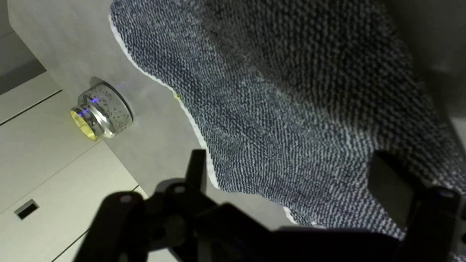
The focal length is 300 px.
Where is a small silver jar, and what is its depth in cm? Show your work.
Position in the image: (105, 108)
Opposite edges: (85, 91), (116, 134)
Size in the image = sqrt((116 - 85)^2 + (134 - 91)^2) = 53 px
Real size: about 7.8 cm
Distance = focal length * real size / size in the image = 300 * 7.8 / 53 = 44.2 cm
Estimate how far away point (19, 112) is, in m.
1.696
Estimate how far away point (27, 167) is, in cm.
168.8
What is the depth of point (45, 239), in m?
1.707
